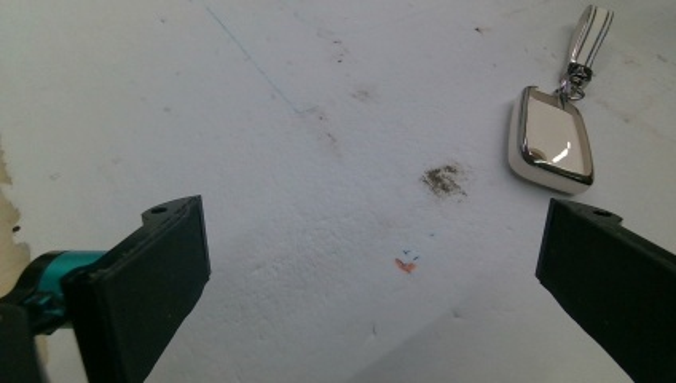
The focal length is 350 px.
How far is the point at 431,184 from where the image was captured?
0.180 m

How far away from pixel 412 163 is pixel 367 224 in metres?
0.046

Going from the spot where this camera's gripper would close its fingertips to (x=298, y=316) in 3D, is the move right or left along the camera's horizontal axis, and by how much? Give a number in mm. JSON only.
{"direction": "left", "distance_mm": 25}

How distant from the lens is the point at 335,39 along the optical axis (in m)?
0.245

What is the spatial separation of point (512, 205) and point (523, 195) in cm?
1.0

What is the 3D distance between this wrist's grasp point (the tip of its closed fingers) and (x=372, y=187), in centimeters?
6.3

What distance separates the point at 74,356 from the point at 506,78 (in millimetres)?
269

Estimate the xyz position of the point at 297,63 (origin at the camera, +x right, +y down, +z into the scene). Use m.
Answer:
(-0.027, -0.084, 0.226)

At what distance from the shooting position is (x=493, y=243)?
6.49 inches

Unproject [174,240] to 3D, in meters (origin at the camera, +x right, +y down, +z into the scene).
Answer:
(-0.036, 0.011, 0.075)

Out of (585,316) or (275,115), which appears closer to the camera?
(585,316)

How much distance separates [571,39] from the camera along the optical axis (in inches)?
10.30

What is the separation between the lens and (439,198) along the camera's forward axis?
0.577 feet

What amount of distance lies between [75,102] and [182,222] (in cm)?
16.5

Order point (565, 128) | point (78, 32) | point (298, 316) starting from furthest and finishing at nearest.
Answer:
1. point (78, 32)
2. point (565, 128)
3. point (298, 316)

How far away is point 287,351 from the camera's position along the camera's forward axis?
5.17 inches

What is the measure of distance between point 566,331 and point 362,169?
0.115m

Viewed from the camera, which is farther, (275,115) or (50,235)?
(275,115)

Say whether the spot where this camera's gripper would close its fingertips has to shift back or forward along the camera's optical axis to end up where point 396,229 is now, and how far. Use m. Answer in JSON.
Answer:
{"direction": "forward", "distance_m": 0.051}

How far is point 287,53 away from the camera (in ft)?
0.757

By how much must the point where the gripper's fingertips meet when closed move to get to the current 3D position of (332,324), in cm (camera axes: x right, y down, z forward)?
(-1.2, 4.6, 2.5)

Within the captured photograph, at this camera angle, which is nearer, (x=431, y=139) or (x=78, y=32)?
(x=431, y=139)

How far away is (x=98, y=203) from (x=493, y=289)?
183 millimetres

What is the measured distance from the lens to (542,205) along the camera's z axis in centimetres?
17.9

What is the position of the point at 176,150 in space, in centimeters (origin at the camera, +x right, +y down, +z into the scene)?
(-8.3, -2.1, 17.8)

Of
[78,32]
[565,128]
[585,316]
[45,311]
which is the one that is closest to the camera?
[45,311]

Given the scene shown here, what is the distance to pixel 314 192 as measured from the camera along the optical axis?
0.171 m
